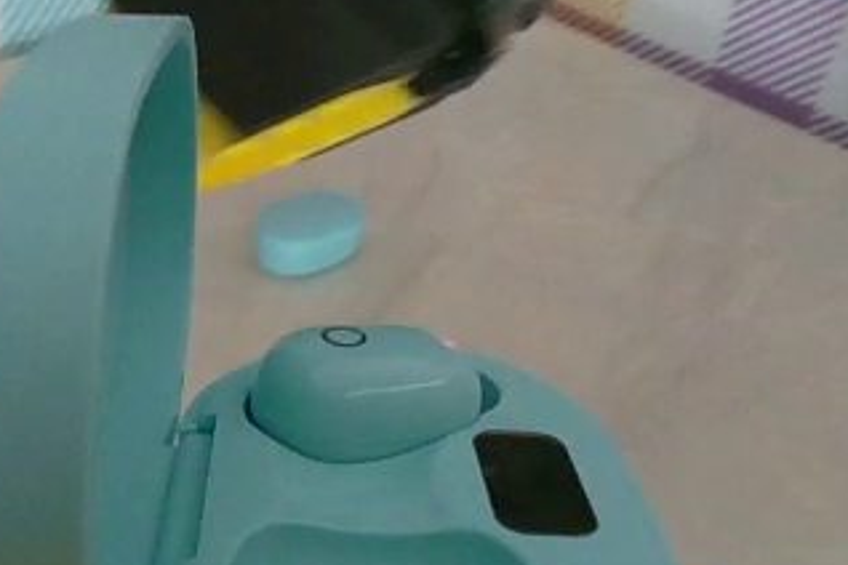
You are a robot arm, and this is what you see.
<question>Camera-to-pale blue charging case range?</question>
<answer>7.8 centimetres</answer>
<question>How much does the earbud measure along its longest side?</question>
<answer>2.0 centimetres</answer>
